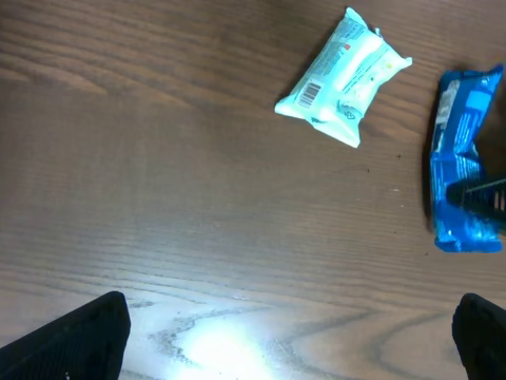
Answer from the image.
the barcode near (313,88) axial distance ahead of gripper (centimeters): 25.0
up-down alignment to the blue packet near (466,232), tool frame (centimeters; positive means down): 11.2
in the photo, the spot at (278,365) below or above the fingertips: below
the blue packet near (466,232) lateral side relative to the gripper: right
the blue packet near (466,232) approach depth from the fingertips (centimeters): 21.3
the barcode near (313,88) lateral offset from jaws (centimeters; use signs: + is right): 2.2
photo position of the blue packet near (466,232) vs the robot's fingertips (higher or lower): higher
